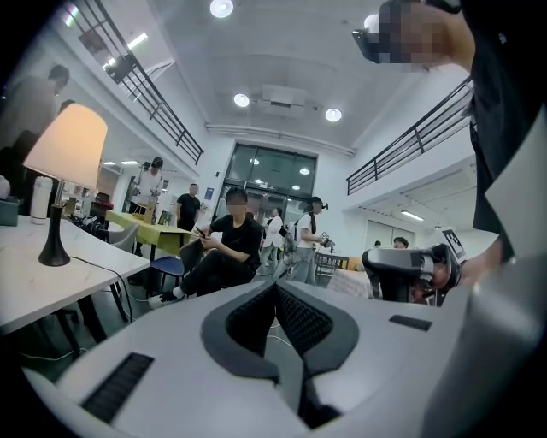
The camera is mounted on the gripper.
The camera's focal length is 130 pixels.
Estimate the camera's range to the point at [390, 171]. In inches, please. Roughly 104.4 inches from the viewpoint.
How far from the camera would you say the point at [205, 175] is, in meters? About 4.276 meters.
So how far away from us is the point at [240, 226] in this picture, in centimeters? Maybe 114.7 centimeters.
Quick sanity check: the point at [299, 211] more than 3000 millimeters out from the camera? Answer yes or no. Yes
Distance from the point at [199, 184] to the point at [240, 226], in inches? 162.2 inches
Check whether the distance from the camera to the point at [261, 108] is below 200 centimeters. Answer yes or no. No
